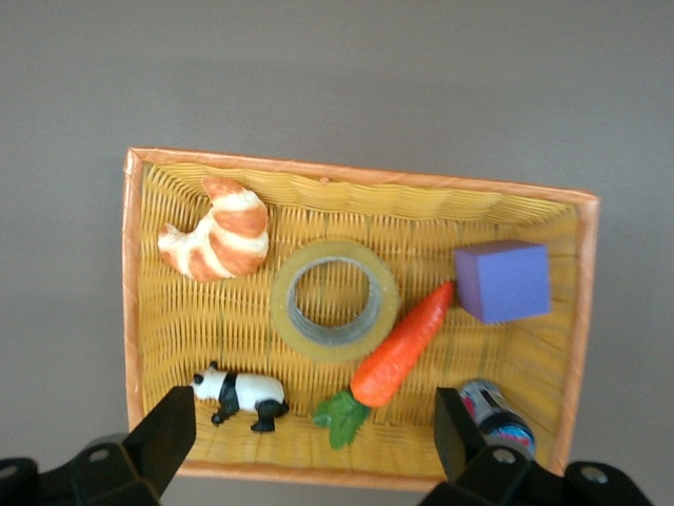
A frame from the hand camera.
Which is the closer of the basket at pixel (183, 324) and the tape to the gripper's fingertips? the tape
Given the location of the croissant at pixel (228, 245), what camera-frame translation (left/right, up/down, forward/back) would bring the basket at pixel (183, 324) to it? right: 5.8 cm, up: 7.6 cm, back: 5.2 cm
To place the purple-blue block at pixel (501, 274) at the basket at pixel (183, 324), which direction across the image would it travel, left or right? left
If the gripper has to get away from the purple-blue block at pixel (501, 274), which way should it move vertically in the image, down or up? down
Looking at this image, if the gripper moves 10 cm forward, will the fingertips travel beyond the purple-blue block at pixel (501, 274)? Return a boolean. false
